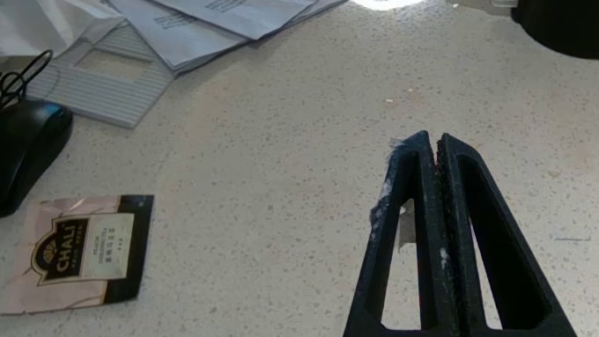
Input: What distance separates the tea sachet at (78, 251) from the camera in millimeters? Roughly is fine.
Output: 433
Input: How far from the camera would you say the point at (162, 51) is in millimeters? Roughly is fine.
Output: 551
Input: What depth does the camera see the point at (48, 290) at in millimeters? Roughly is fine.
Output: 419
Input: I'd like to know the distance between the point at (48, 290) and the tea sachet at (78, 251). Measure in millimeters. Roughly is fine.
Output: 33
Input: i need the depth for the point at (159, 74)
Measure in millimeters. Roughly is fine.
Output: 542
